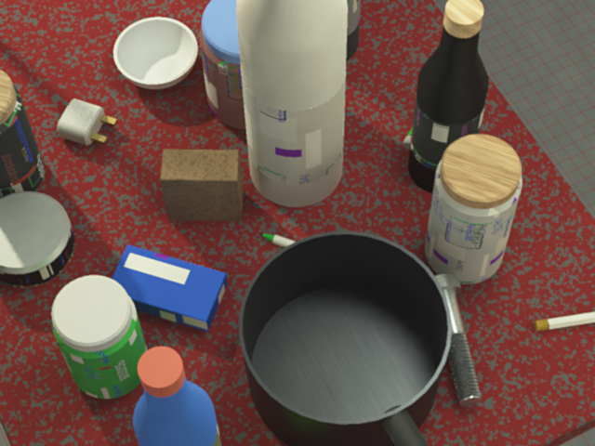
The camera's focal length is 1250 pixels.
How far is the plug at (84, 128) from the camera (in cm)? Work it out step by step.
Physical size ~ 3.8 cm
Edge pixels: (80, 142), (93, 105)
Size in the image = sqrt((93 - 80)**2 + (142 - 105)**2) = 39 px
Distance = focal length * physical size / size in the image = 1250 * 3.8 / 39 = 121.8 cm
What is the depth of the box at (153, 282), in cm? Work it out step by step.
Physical size ~ 9.8 cm
Edge pixels: (114, 271), (219, 303)
Size in the image = sqrt((219 - 114)**2 + (303 - 271)**2) = 110 px
Distance = focal length * physical size / size in the image = 1250 * 9.8 / 110 = 111.4 cm
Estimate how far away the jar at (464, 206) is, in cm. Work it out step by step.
Physical size ~ 6.8 cm
Edge pixels: (432, 198), (512, 219)
Size in the image = sqrt((512 - 432)**2 + (219 - 198)**2) = 83 px
Distance = focal length * physical size / size in the image = 1250 * 6.8 / 83 = 102.4 cm
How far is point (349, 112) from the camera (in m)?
1.217
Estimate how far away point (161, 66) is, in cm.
124.3
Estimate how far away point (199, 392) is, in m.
0.905
